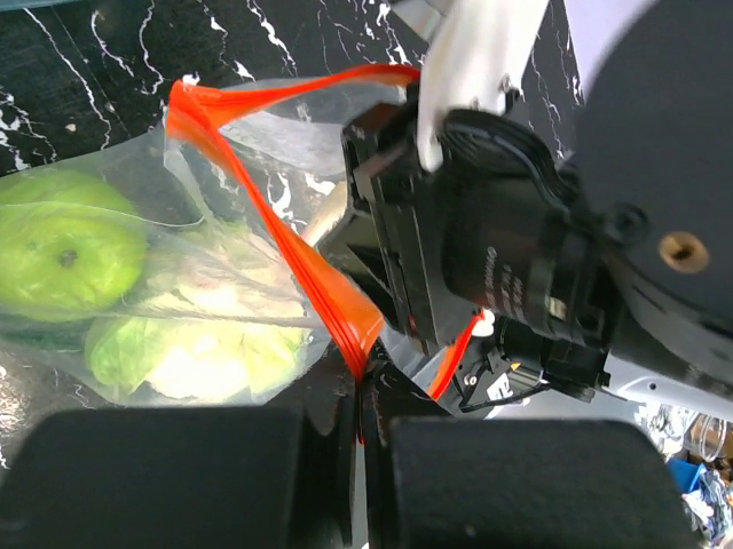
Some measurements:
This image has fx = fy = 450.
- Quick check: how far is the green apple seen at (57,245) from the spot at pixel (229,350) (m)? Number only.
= 0.130
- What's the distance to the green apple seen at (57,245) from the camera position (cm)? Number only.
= 27.4
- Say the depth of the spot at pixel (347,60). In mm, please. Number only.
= 382
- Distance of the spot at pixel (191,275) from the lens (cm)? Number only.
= 31.8
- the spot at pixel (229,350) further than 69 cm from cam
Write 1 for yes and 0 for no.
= 0
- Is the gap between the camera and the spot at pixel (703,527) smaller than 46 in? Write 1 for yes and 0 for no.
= 0
